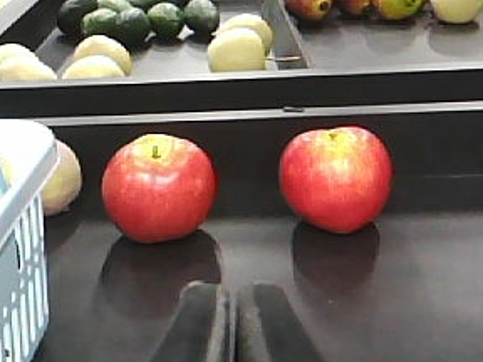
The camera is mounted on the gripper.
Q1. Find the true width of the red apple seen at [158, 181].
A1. About 9.6 cm.

